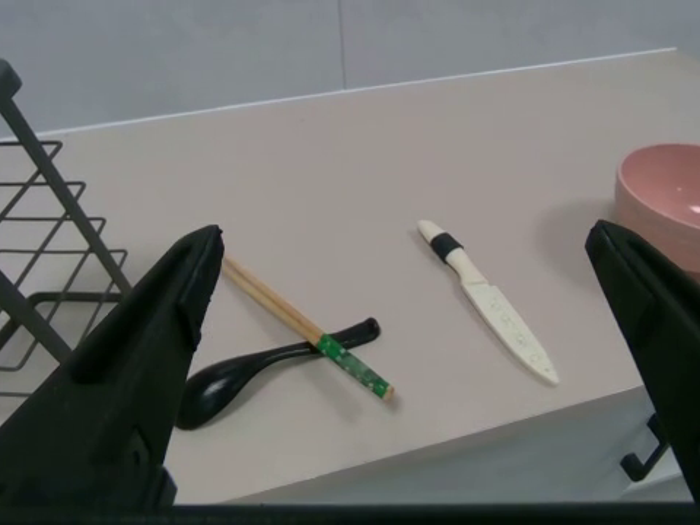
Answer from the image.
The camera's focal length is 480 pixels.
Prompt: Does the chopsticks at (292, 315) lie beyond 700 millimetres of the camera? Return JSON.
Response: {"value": false}

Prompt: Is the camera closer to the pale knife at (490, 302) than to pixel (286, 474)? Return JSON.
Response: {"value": false}

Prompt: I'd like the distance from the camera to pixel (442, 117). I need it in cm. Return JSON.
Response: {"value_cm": 68.1}

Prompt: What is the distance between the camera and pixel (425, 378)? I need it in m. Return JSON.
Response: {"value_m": 0.347}

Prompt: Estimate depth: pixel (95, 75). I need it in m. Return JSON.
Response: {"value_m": 0.686}

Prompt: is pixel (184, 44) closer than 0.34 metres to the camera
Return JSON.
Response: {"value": false}

